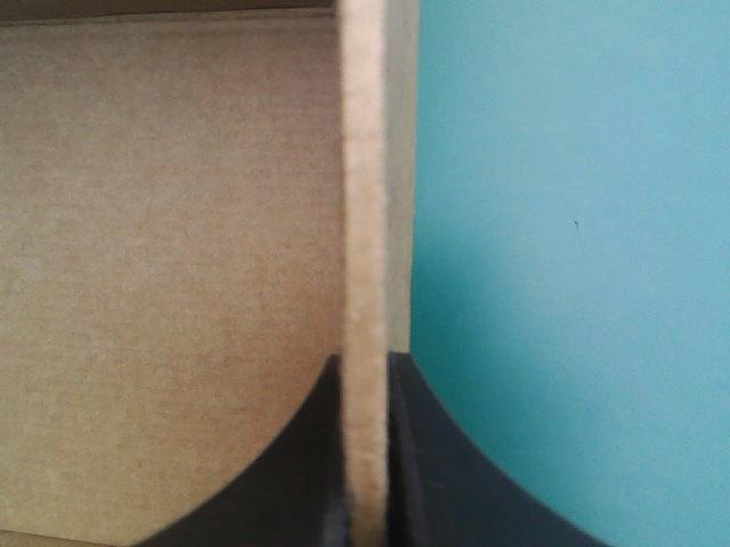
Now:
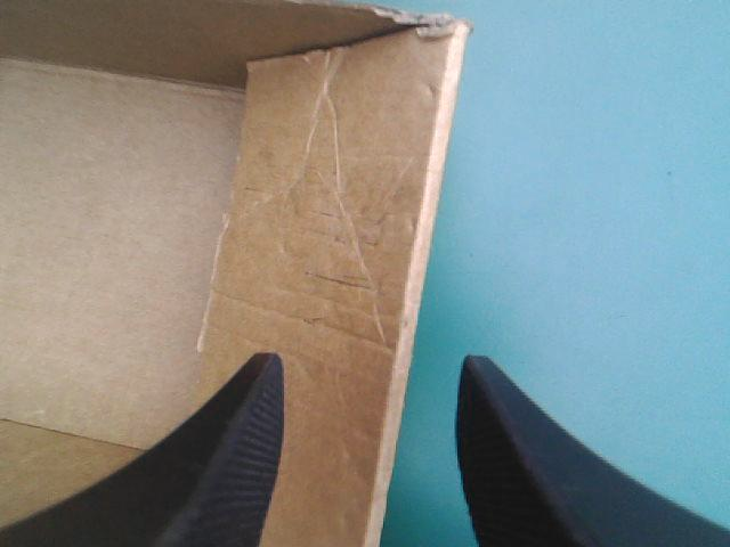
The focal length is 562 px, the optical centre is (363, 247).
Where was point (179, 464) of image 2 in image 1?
on the gripper
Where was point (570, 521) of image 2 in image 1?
on the gripper
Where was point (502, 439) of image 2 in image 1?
on the gripper
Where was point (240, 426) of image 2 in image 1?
on the gripper
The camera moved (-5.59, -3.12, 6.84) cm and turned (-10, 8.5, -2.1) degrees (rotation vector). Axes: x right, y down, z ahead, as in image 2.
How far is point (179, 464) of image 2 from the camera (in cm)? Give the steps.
In image 1: it moves with the camera, so can't triangulate
Depth by eye ~ 7.7 cm
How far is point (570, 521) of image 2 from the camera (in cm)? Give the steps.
In image 1: it moves with the camera, so can't triangulate
Depth by eye ~ 6.5 cm
